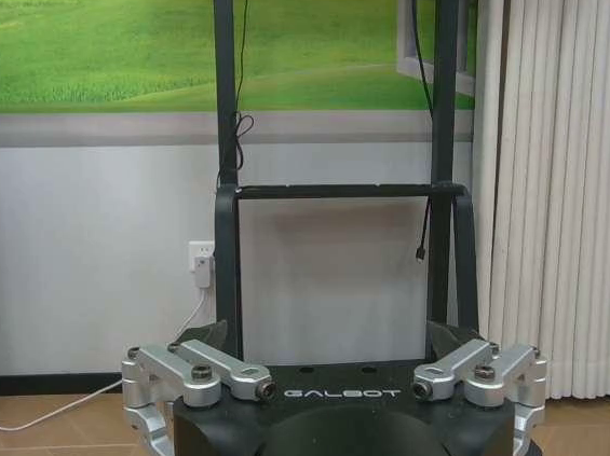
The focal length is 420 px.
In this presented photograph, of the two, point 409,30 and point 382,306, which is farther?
point 382,306

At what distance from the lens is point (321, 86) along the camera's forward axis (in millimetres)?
1106

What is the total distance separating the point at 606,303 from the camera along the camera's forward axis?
1.064 meters

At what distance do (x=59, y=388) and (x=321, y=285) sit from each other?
31.15 inches

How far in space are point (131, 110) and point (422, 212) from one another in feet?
2.694

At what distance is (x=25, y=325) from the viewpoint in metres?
1.161

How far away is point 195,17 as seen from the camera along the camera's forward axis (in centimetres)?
106.7

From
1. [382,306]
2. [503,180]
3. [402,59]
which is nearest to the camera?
[503,180]

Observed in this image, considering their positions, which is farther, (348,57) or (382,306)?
(382,306)

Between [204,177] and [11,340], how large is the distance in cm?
71.0

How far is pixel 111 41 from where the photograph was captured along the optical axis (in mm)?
1066

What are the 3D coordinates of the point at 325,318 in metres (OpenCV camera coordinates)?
(0.058, 0.258, 1.197)

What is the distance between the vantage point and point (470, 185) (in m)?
1.132

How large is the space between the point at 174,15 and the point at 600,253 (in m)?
1.226

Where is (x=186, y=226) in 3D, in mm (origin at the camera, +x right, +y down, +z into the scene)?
(-321, -2, 1143)

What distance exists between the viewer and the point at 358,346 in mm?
1211

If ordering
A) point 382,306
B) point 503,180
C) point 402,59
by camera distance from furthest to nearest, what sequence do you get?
point 382,306
point 402,59
point 503,180

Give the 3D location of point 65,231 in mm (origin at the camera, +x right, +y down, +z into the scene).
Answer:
(-643, 9, 1130)

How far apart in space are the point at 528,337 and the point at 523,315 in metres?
0.056

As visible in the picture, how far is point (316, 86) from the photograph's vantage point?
1106 millimetres

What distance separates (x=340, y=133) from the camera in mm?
1126

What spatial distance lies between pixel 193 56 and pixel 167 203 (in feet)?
1.262

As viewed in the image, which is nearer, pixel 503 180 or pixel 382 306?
pixel 503 180
